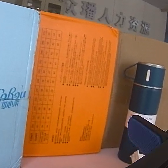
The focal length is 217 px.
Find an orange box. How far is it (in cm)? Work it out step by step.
Position in the image: (72, 85)
Endpoints: (62, 155), (80, 19)
Size in the image = √((80 − 62)² + (155 − 19)²) = 137 px
Physical size ≈ 27.8 cm
Distance = focal length × physical size ÷ size in the image = 217 × 27.8 ÷ 137 = 44.0 cm
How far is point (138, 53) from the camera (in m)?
0.471
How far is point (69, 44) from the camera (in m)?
0.405
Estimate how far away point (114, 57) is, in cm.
44.0
